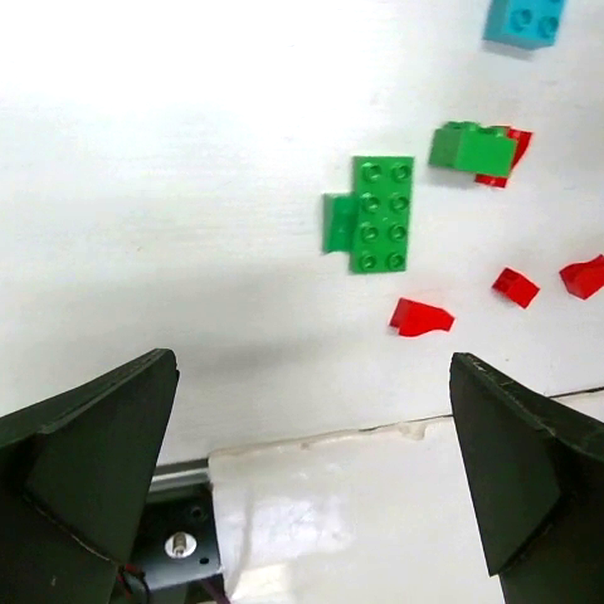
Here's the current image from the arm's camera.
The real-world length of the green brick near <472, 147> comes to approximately four centimetres.
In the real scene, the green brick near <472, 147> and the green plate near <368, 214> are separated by six centimetres, point to point.
